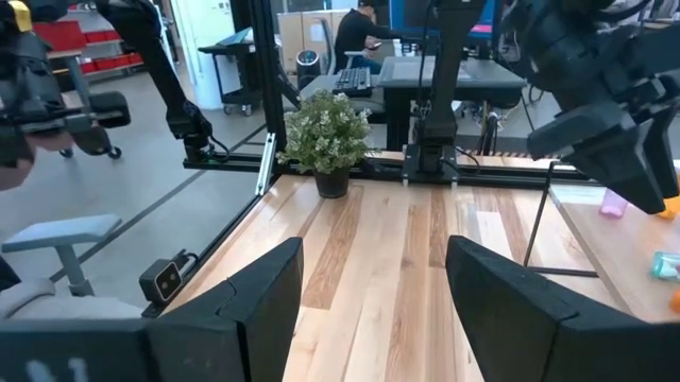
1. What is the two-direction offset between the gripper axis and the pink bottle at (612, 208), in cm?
29.8 cm right, then 10.0 cm down
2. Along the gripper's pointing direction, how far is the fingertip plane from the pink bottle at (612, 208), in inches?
~10.4 in
